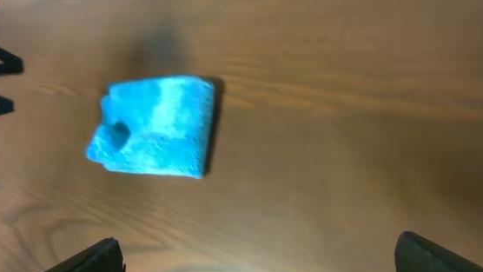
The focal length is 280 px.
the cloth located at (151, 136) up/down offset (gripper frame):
Down by 5 cm.
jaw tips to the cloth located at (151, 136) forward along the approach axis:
24 cm.
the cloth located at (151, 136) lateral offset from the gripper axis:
Left by 12 cm.
